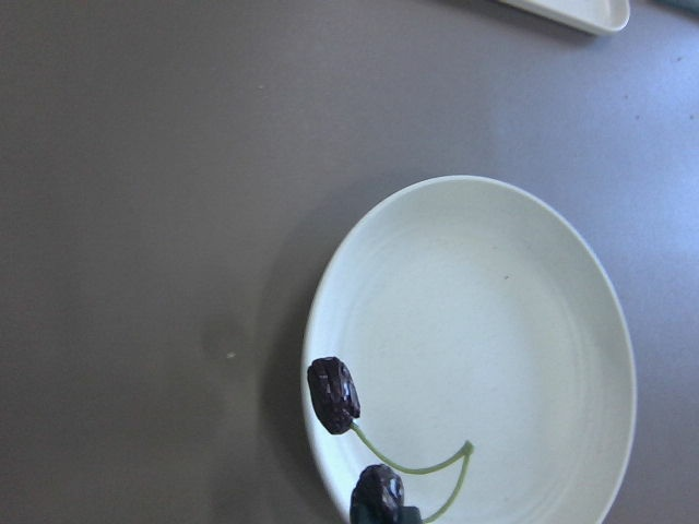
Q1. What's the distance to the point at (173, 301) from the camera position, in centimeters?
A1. about 23.1 cm

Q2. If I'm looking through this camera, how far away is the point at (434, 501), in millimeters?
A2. about 258 mm

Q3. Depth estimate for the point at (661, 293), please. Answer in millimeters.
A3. about 363 mm

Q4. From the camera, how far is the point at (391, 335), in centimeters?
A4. about 26.9 cm

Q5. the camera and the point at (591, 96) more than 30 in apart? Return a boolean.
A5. false

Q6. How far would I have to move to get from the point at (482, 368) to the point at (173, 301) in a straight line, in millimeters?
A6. about 171 mm

